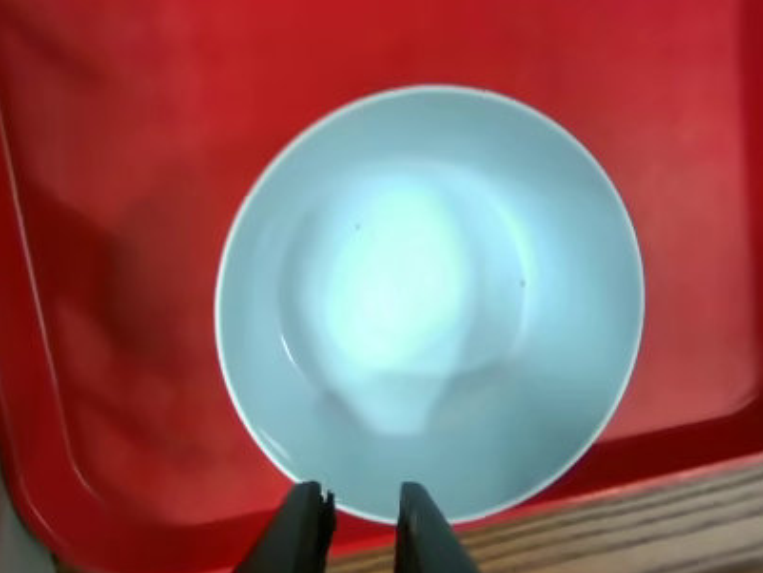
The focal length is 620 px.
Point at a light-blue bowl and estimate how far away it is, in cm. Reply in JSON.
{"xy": [429, 288], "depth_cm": 21.3}
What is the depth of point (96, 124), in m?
0.19
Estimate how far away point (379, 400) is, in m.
0.21
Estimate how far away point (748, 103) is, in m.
0.23
